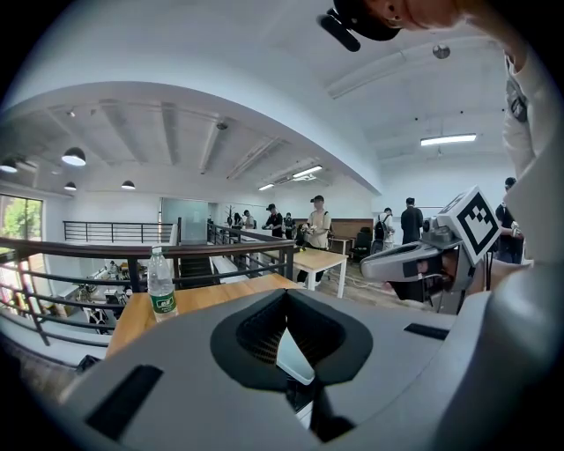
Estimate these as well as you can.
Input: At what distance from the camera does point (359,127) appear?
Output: 7.8 feet
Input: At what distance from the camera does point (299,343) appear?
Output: 0.3 feet
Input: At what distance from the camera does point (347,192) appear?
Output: 14.2 feet
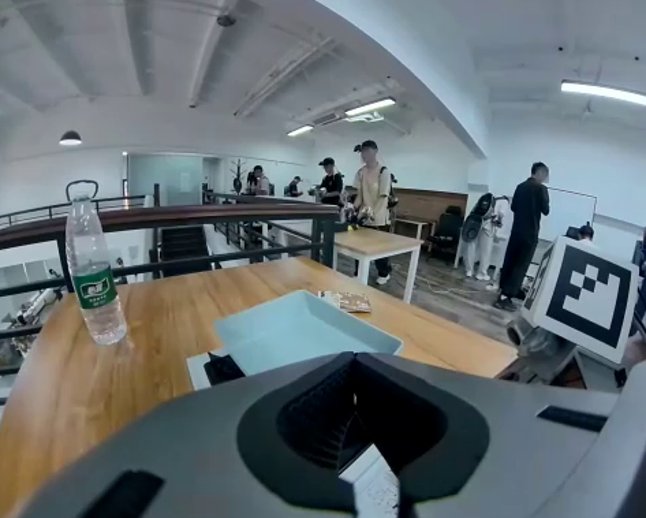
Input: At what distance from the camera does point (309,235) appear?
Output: 4.7 feet
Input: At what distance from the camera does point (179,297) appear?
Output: 1.9 feet
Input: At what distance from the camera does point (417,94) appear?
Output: 4.9 feet
